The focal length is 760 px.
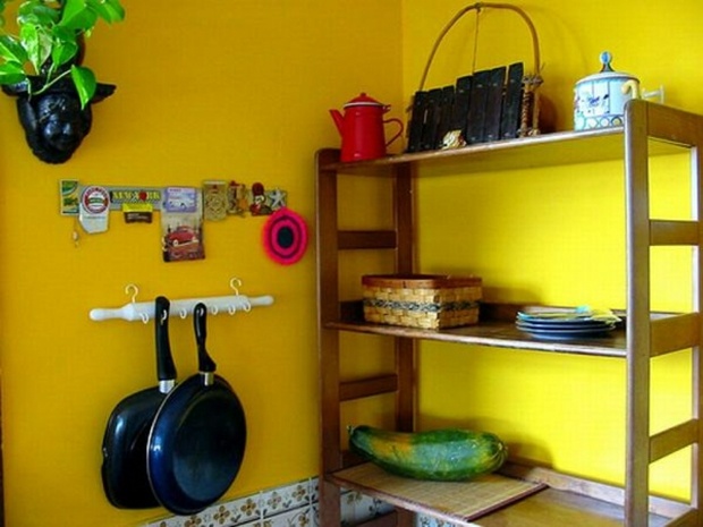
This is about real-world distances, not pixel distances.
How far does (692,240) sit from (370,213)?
930mm

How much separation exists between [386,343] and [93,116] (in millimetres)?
1058

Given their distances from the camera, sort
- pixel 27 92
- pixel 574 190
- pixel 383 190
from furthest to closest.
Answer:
1. pixel 383 190
2. pixel 574 190
3. pixel 27 92

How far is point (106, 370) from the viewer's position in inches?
67.1

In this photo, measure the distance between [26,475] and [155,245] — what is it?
566 millimetres

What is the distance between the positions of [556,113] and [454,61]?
415 millimetres

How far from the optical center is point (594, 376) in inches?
72.4

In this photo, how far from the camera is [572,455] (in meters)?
1.89

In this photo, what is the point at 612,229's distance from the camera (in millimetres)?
1795

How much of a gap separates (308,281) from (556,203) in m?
0.68

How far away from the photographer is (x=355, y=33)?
218cm

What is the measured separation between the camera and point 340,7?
214cm

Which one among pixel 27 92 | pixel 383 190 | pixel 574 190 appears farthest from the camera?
pixel 383 190

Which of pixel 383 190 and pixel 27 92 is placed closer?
pixel 27 92

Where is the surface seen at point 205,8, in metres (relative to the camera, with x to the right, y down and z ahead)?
(-0.36, -0.62, 1.86)

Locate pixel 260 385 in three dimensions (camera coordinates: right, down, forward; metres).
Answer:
(-0.24, 0.32, 1.98)

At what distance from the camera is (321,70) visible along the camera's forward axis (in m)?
2.11

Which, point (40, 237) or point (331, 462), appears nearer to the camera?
point (40, 237)

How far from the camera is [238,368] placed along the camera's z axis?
1.93 m

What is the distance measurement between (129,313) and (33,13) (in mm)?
688

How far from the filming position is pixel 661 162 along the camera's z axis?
1690 millimetres

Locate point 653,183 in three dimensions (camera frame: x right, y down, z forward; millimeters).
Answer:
(677, -180, 1709)

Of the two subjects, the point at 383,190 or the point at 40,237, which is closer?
the point at 40,237
